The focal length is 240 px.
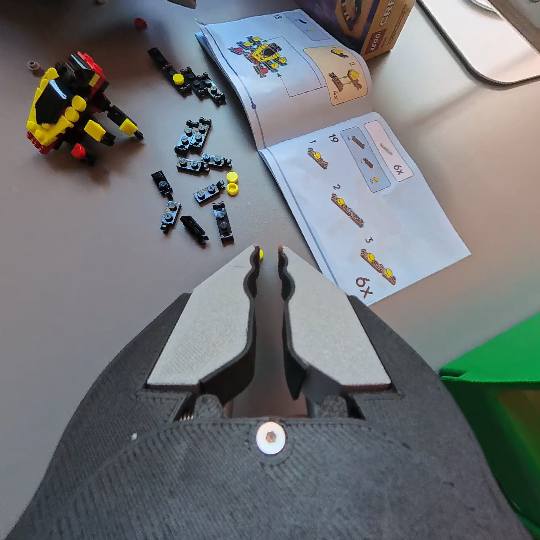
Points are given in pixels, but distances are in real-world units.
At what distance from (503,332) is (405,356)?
140 mm

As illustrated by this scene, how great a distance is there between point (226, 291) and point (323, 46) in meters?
0.220

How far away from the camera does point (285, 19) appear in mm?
214

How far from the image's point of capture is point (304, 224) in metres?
0.165

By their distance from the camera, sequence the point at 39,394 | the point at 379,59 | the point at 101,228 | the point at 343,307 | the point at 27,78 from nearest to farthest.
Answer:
1. the point at 343,307
2. the point at 39,394
3. the point at 101,228
4. the point at 27,78
5. the point at 379,59

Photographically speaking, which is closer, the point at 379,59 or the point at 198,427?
the point at 198,427

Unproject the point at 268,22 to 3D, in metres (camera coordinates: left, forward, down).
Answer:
(0.001, 0.211, -0.213)

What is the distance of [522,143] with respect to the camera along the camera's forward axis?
202 millimetres

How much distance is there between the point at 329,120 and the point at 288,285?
0.153 m

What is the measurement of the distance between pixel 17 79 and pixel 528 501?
0.387 metres

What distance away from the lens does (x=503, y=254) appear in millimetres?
173

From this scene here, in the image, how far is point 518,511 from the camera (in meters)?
0.106

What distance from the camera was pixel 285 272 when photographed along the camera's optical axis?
10.9 centimetres

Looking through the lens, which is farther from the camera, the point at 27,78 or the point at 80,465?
the point at 27,78

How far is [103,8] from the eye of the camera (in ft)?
0.684

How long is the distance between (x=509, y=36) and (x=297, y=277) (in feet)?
1.101

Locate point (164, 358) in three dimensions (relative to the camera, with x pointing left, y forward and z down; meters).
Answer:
(0.030, 0.070, 0.026)

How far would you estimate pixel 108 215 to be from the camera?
0.159 meters

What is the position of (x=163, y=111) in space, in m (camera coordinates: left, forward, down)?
(0.081, 0.185, -0.120)

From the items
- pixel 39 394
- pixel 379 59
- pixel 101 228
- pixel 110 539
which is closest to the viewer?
pixel 110 539

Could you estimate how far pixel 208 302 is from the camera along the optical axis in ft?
0.299

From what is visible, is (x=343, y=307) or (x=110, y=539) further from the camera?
(x=343, y=307)

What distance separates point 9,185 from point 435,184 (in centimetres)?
29.7
